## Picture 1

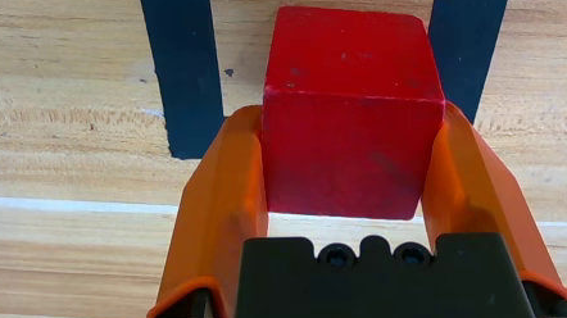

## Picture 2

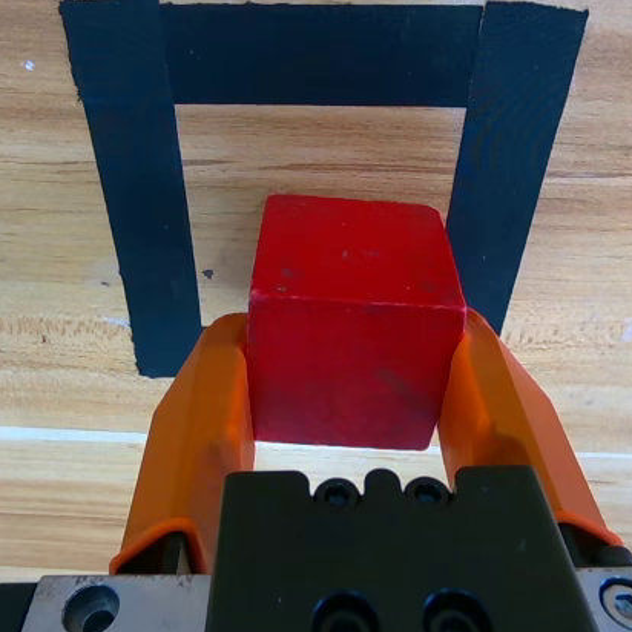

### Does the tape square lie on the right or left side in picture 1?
Left

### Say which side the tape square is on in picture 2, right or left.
Left

